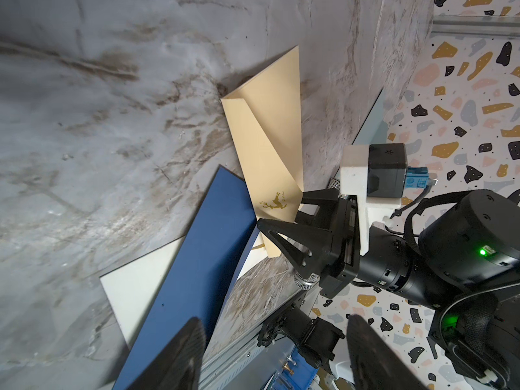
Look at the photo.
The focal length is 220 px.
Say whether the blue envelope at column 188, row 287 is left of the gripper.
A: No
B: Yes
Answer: B: Yes
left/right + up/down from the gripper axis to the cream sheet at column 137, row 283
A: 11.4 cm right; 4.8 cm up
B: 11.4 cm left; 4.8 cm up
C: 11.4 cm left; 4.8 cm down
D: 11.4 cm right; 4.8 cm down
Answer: C: 11.4 cm left; 4.8 cm down
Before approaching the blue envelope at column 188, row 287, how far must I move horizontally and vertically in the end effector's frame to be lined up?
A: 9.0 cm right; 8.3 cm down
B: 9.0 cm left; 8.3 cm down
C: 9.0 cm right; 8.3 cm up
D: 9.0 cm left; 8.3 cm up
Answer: B: 9.0 cm left; 8.3 cm down
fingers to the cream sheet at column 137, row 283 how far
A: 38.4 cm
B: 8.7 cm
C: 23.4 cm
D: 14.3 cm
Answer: D: 14.3 cm
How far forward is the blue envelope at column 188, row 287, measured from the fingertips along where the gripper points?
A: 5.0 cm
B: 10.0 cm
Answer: B: 10.0 cm
